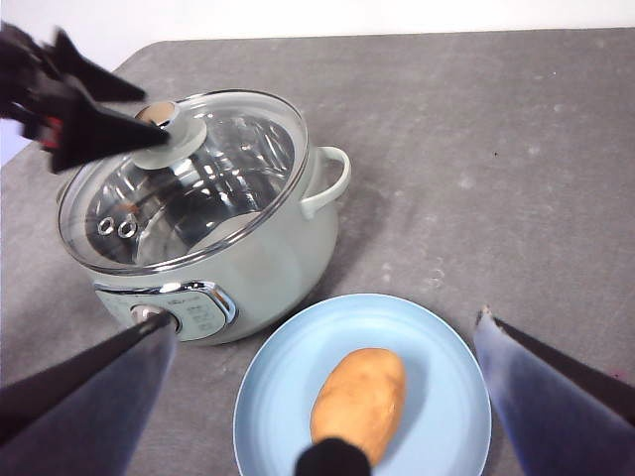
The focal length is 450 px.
How big is the gap between the gripper tips and the lid at (162, 207)?
Approximately 38.6 centimeters
Gripper needs to face the potato at (358, 406). What's the shift across and up/down?
Right by 2.3 centimeters / down by 15.0 centimeters
In the left-right direction, how far is the plate at (442, 436) from the fingers?
Right by 1.8 centimeters
In gripper-forward terms, how far away is the potato at (358, 406) from the tips?
Approximately 13.2 centimeters
